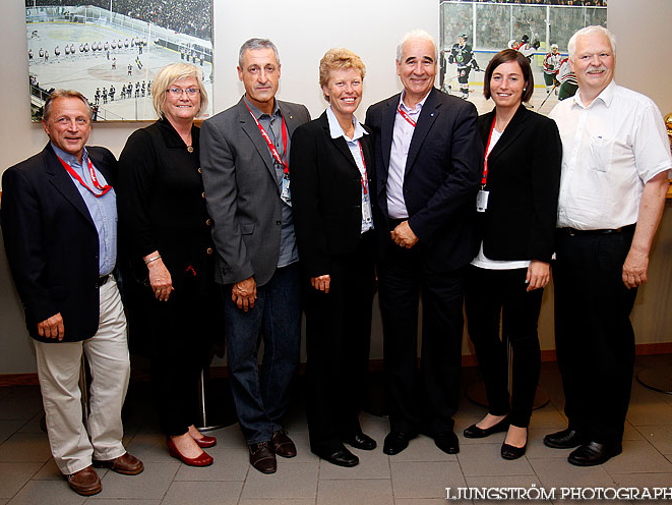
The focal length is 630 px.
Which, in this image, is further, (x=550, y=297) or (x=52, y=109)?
(x=550, y=297)

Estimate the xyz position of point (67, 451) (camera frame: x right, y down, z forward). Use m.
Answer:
(-1.16, 0.86, 2.71)

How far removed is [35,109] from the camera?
3.67 m

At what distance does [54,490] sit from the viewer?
2.72 m

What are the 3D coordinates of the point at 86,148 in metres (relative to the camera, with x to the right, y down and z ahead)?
(-1.16, -0.48, 2.91)

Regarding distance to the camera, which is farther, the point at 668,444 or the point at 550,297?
the point at 550,297

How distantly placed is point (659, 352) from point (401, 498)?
8.93 feet

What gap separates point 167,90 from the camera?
2727 millimetres

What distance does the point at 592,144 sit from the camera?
8.92 feet

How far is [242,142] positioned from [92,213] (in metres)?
0.70

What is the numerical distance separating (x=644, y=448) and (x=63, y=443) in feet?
8.67

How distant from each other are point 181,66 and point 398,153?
1.03 m

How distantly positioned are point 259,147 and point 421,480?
63.0 inches

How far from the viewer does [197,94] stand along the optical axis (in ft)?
9.09

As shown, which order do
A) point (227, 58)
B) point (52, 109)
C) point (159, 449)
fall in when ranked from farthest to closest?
point (227, 58) > point (159, 449) > point (52, 109)

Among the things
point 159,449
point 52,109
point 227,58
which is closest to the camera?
point 52,109

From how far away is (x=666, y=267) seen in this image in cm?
434

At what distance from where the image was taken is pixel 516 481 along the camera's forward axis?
268cm

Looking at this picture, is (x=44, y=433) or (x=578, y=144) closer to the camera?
(x=578, y=144)

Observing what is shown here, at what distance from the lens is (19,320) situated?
397cm

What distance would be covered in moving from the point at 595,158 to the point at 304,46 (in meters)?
1.89

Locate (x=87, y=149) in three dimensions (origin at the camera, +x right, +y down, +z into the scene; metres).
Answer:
(-1.16, -0.48, 2.92)

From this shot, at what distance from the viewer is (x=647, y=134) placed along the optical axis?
2667mm
